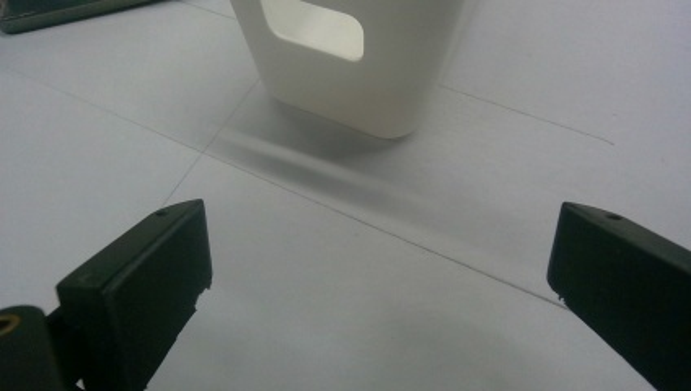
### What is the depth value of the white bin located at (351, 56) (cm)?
13.4 centimeters

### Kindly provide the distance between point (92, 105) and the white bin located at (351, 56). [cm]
16.1 centimeters

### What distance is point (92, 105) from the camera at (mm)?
201 millimeters

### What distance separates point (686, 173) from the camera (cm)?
17.3 centimeters

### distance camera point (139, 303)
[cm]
6.2 centimeters

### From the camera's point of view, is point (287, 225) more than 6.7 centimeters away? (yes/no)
yes

